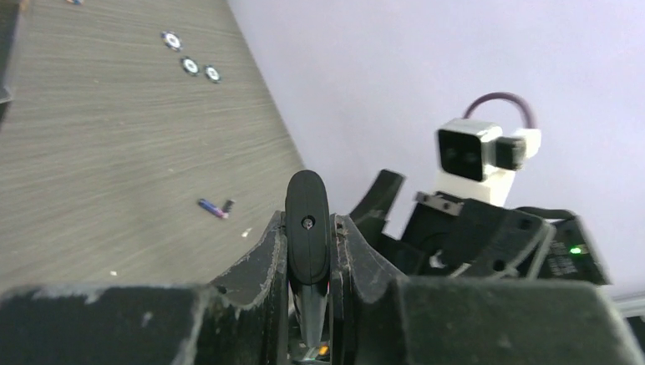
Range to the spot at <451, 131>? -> about 10.8 inches
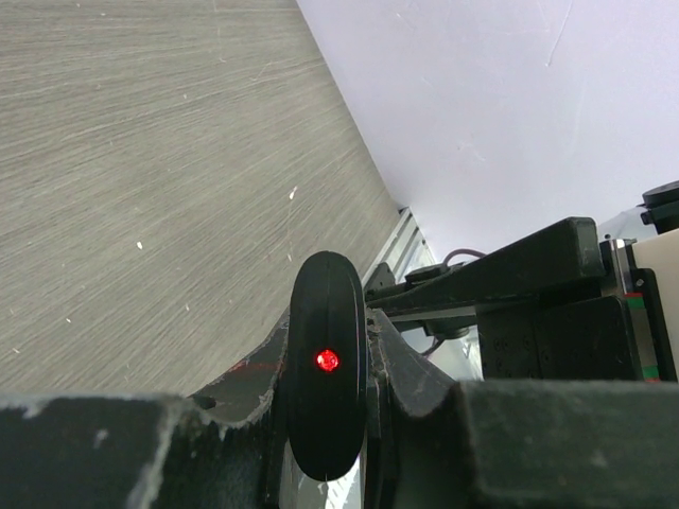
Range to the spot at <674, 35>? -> about 24.5 inches
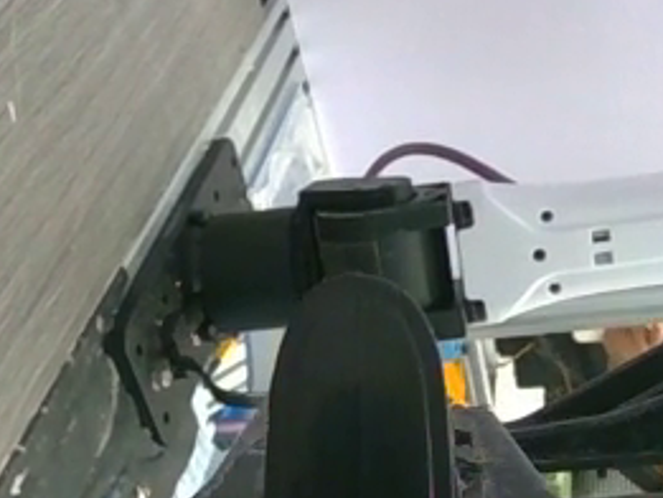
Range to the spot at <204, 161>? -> about 24.7 inches
